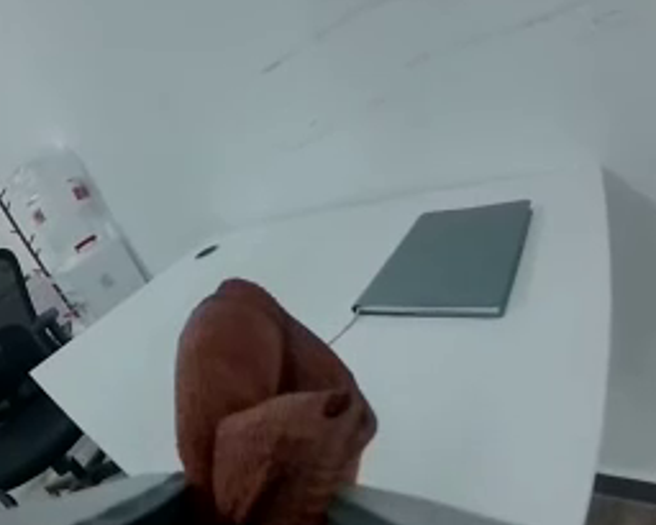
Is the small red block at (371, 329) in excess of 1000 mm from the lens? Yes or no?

I can't answer that: there isn't a small red block in the photo.

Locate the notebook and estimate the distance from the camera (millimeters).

(452, 262), 429 mm

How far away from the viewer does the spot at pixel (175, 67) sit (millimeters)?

The spot at pixel (175, 67) has a depth from the camera of 847 mm.

